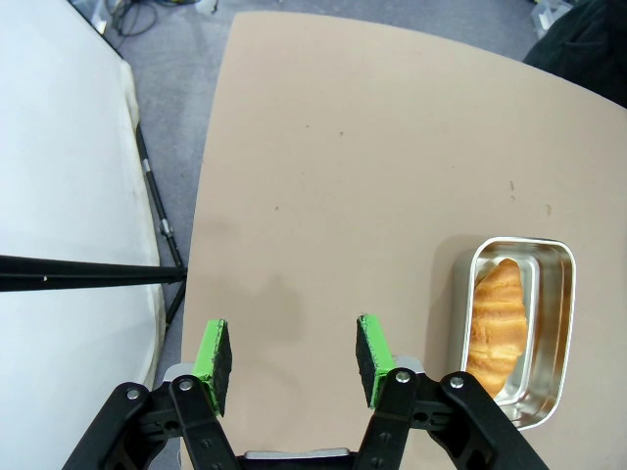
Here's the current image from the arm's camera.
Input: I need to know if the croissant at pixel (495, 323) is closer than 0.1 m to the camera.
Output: no
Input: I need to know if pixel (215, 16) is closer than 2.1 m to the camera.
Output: yes
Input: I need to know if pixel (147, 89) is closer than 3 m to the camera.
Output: yes
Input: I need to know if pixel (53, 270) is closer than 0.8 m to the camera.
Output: yes
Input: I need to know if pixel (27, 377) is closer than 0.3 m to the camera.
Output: no
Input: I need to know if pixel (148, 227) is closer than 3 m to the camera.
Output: yes
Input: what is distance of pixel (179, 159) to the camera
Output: 1.207 m
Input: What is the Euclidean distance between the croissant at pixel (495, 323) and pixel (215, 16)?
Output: 1.528 m
